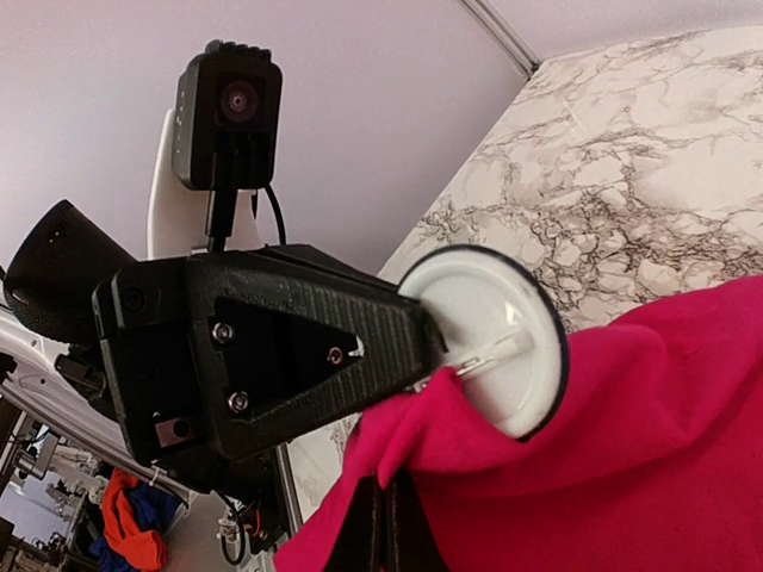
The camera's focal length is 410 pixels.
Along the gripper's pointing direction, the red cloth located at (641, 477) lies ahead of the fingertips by 3 centimetres.
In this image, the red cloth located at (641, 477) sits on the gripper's right.
